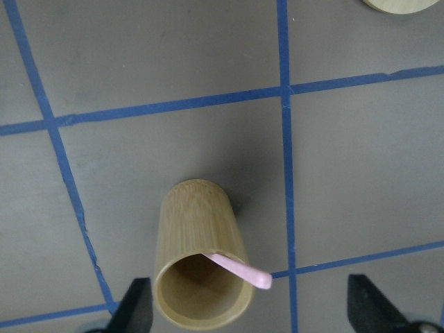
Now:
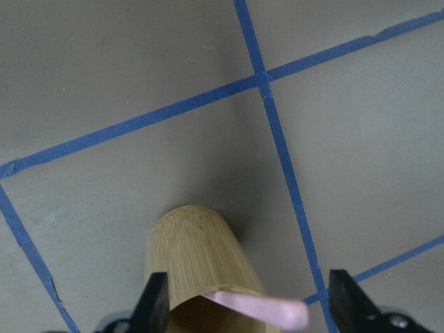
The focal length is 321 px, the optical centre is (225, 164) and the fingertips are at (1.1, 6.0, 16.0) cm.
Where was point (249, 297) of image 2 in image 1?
[237, 263]
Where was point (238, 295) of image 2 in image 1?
[230, 260]
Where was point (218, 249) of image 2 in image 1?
[220, 221]
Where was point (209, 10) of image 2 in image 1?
[256, 25]
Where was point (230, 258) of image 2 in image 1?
[228, 231]
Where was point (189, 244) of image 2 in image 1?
[198, 212]
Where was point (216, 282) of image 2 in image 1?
[215, 247]
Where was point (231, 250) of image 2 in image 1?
[229, 224]
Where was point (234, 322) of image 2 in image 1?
[220, 276]
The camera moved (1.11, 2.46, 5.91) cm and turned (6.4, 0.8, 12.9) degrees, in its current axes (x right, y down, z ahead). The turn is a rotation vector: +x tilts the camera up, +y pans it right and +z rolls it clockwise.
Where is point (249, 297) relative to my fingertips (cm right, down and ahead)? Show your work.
Match in image 1: (237, 263)
Lens distortion: small, but there's too little parallax to triangulate reliably
Depth by eye: about 13.7 cm
Right of the camera = (x - centre x) * depth / focal length = (249 - 225) * 13.7 / 321 = 1.0 cm
Down from the camera = (y - centre y) * depth / focal length = (297 - 164) * 13.7 / 321 = 5.7 cm
From the fingertips = (right, down, depth) - fingertips = (1.0, 5.7, 13.7) - (1.1, 6.0, 16.0) = (-0.1, -0.3, -2.3) cm
If I closed now, would that point be between the fingertips? yes
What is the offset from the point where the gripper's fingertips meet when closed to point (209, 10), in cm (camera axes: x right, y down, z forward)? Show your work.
Match in image 1: (256, 25)
Lens distortion: small
Corrected for the turn = (256, 25) rotated by (-6.4, -0.8, -12.9) degrees = (224, 63)
Shift in y = 63 - 10 = 53 px
Pixels from centre = 63 - 164 = -101 px
Depth = (focal length * move down - pixels from centre * move ahead) / shift = (321 * 2.46 - (-101) * 5.91) / 53 = (789.66 - (-596.91)) / 53 = 1386.57 / 53 = 26.2 cm
Right of the camera = (x - centre x) * depth / focal length = (209 - 225) * 26.2 / 321 = -1.3 cm
Down from the camera = (y - centre y) * depth / focal length = (10 - 164) * 26.2 / 321 = -12.6 cm
From the fingertips = (right, down, depth) - fingertips = (-1.3, -12.6, 26.2) - (1.1, 6.0, 16.0) = (-2.4, -18.6, 10.2) cm
If I closed now, would that point be between the fingertips? no
